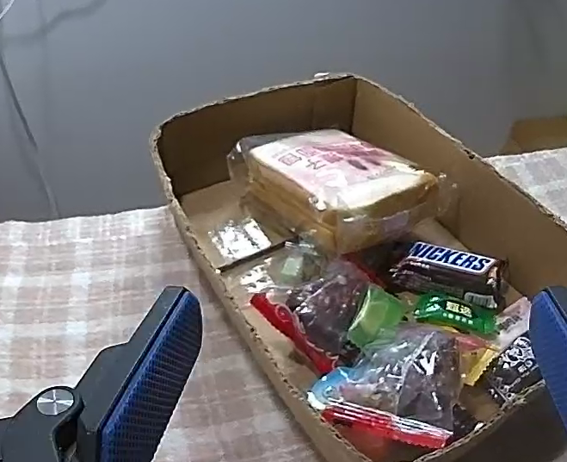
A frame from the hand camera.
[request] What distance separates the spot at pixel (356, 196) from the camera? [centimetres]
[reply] 28.4
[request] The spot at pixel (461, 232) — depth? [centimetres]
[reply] 32.7
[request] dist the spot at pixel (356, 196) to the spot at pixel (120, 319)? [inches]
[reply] 6.0
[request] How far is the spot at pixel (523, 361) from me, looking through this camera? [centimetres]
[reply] 24.7
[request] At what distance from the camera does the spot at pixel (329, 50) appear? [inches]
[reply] 27.9
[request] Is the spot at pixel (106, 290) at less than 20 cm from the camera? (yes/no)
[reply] No
